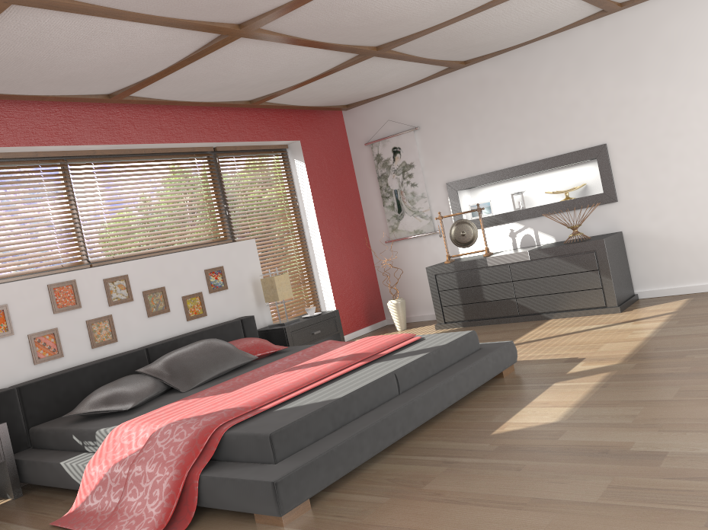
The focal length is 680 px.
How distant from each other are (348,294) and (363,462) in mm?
4144

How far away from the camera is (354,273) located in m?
7.20

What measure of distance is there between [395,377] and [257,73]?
254 cm

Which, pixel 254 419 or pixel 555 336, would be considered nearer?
pixel 254 419

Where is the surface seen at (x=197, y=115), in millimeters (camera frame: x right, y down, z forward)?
(-1356, -1294, 5823)

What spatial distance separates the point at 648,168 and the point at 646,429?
342 centimetres

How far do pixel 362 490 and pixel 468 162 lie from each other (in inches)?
174

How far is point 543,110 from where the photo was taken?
20.0ft

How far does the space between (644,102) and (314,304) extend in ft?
11.7

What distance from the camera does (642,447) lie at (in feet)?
8.63

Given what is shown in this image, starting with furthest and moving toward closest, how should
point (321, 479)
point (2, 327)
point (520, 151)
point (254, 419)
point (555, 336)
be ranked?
1. point (520, 151)
2. point (555, 336)
3. point (2, 327)
4. point (254, 419)
5. point (321, 479)

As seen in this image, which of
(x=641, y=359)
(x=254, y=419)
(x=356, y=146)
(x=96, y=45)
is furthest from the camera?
(x=356, y=146)

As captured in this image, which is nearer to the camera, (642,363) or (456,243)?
(642,363)

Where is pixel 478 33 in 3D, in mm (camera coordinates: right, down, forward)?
(928, -1733, 5032)

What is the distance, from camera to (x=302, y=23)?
409 centimetres

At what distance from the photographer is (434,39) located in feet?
16.6

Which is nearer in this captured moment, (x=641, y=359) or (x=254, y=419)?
(x=254, y=419)

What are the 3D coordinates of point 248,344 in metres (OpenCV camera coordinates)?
(-0.77, 0.58, 4.91)

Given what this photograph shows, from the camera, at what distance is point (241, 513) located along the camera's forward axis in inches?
111

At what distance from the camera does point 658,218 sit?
5651mm

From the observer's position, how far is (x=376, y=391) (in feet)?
11.0

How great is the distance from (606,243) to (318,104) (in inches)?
116

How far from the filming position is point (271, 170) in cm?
679
